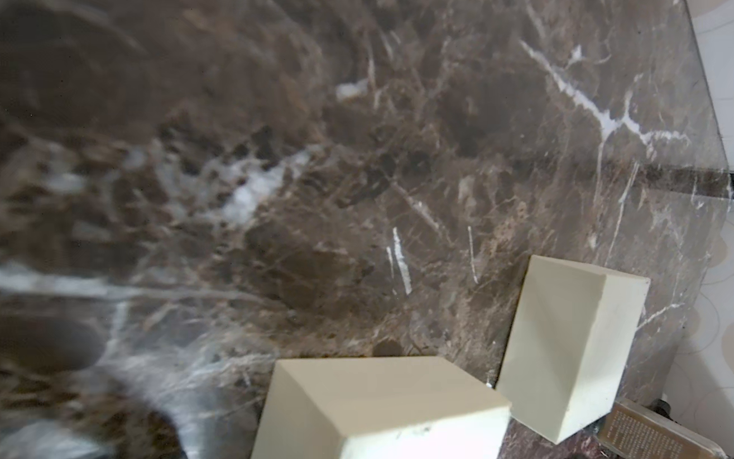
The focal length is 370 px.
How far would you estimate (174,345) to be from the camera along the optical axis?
3.50 inches

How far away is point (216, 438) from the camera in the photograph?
10.1cm

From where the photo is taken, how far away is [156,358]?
0.285ft

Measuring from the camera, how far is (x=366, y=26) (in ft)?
0.347

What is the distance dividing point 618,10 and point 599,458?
1.374 feet

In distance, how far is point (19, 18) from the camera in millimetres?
65

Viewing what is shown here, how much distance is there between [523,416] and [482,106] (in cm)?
14.5

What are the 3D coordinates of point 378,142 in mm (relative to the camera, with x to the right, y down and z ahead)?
(4, -24, 116)

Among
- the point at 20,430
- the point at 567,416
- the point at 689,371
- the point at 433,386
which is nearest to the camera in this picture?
the point at 20,430

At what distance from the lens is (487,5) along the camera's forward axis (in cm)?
13.4

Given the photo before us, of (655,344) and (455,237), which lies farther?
(655,344)

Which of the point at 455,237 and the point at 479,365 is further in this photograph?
the point at 479,365

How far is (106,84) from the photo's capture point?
7.3cm

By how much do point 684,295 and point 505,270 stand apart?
457mm

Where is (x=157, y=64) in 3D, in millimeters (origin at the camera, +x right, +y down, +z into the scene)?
(-42, -30, 78)

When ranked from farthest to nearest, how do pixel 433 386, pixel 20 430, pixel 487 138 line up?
pixel 487 138 > pixel 433 386 > pixel 20 430

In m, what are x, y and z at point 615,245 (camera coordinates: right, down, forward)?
(0.181, 0.012, 0.270)

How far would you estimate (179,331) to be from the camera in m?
0.089

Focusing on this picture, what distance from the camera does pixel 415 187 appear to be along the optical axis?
130 mm

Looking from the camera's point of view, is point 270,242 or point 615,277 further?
point 615,277

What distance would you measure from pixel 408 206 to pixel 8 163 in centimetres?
9.9

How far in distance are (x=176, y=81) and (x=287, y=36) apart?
0.028m

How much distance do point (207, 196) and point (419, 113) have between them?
0.071 m
